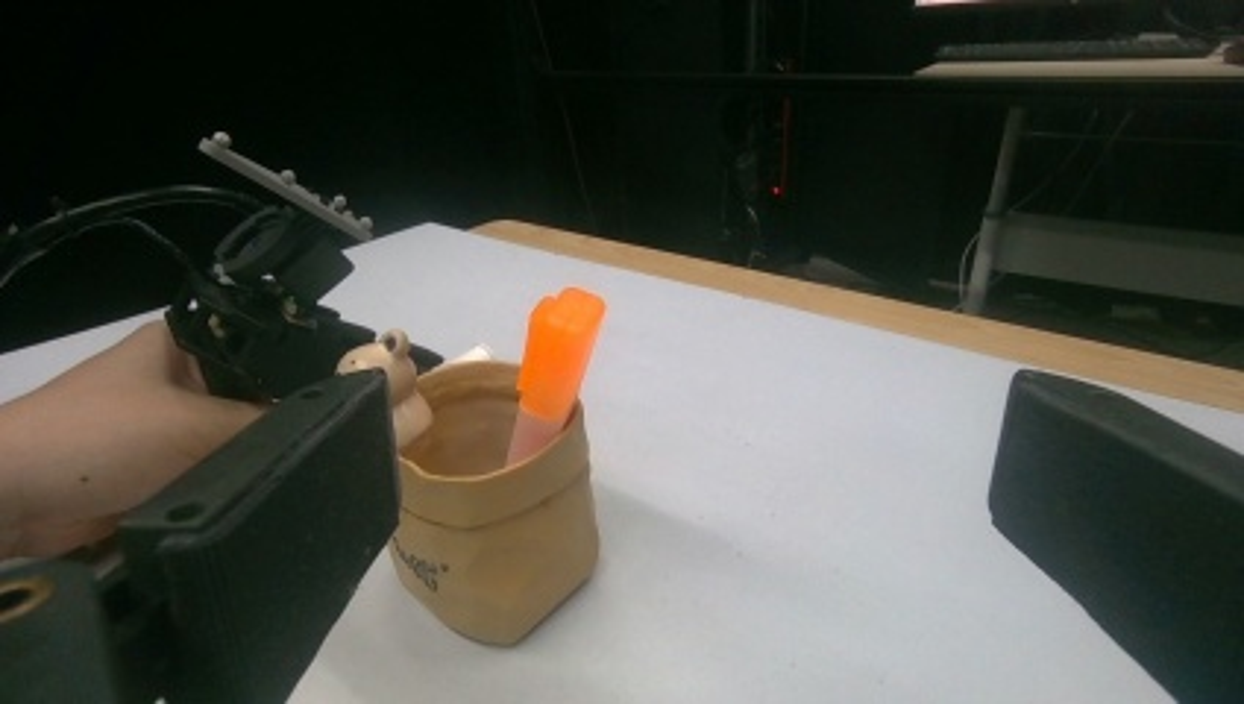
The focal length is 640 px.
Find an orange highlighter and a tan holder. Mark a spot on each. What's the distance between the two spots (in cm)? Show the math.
Orange highlighter: pixel (564, 324), depth ≈ 18.8 cm
Tan holder: pixel (494, 547), depth ≈ 20.2 cm
Difference in the image plane ≈ 7.4 cm
Depth difference = 20.2 − 18.8 = 1.4 cm
Distance = √(difference in the image plane² + depth difference²) = √(7.4² + 1.4²) = 7.5 cm
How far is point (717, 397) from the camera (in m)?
0.364
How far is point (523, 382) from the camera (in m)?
0.201
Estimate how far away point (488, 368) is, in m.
0.252
